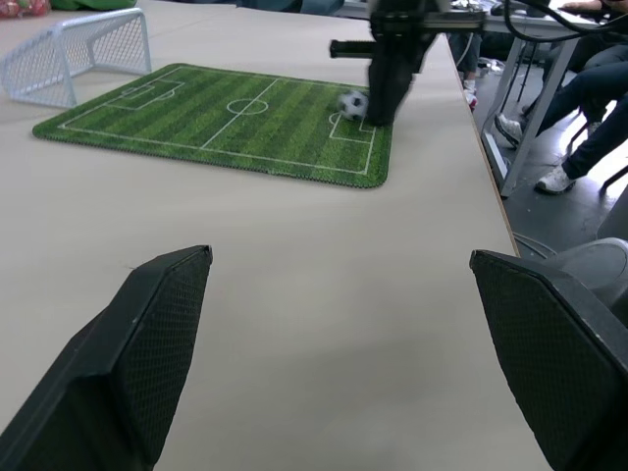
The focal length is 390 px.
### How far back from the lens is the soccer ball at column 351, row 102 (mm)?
That's 295 mm.

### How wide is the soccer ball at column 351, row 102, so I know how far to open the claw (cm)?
That'd be about 2.3 cm.

